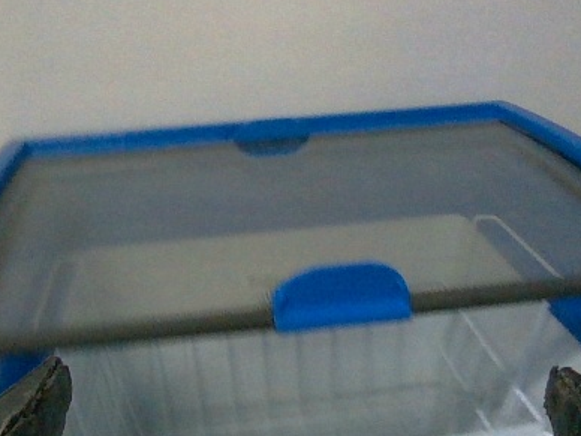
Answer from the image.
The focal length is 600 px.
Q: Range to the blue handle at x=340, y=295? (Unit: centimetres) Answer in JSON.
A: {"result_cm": 33.7}
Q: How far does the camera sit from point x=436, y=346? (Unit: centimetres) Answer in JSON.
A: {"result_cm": 68.9}
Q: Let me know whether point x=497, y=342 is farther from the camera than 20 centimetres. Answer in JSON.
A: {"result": true}
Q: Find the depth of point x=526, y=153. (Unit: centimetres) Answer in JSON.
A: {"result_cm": 55.1}
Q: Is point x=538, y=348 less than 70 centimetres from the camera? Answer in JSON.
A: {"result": true}
